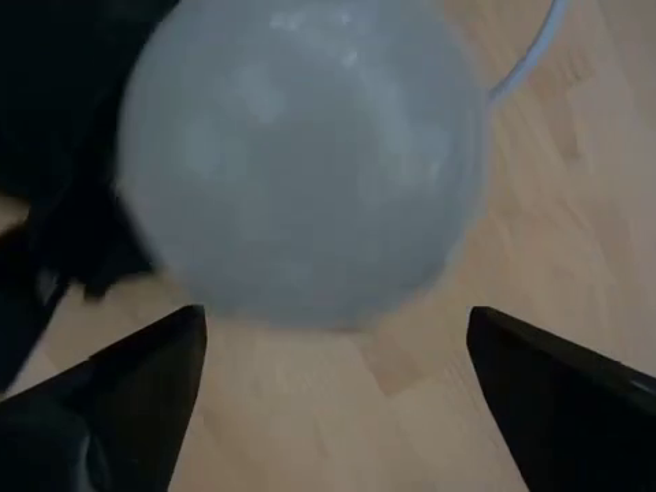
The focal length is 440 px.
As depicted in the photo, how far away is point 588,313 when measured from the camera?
23.1cm

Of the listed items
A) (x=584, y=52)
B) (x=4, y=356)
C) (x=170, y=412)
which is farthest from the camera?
(x=584, y=52)

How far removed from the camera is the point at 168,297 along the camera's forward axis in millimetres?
206

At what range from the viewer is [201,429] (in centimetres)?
21.6

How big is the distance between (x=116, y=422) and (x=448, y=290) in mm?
180

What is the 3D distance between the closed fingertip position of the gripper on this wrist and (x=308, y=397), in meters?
0.124

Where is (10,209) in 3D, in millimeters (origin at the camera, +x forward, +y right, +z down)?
(191, -145, -17)

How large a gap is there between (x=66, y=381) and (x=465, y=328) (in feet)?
0.632

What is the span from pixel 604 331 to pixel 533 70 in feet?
0.438

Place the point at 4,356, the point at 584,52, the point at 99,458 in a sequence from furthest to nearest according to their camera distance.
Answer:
the point at 584,52, the point at 4,356, the point at 99,458

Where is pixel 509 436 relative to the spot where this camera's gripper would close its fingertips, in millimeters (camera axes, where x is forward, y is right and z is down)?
(-18, 34, 19)

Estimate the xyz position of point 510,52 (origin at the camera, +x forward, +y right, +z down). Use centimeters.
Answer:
(21.0, 8.3, -8.9)

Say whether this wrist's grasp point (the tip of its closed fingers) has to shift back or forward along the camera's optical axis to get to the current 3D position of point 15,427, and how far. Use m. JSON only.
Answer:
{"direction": "back", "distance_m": 0.065}

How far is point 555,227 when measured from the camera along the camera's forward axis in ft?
0.732

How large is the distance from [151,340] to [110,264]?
0.053 metres

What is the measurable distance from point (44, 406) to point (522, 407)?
81 millimetres

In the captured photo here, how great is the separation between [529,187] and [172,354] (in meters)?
0.190

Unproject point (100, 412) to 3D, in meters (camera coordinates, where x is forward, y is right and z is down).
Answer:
(0.060, -0.032, 0.023)

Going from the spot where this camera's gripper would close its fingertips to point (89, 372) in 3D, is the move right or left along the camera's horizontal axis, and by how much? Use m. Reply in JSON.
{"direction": "left", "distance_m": 0.040}

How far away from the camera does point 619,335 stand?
23.5 cm

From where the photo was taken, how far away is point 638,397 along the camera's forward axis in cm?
6.6

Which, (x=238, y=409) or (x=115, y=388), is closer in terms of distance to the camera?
(x=115, y=388)

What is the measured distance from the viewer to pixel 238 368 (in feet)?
0.702

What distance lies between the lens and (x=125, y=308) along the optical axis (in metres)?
0.204

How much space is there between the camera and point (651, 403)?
0.209 feet

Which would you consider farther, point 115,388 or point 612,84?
point 612,84

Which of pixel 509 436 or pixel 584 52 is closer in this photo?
pixel 509 436
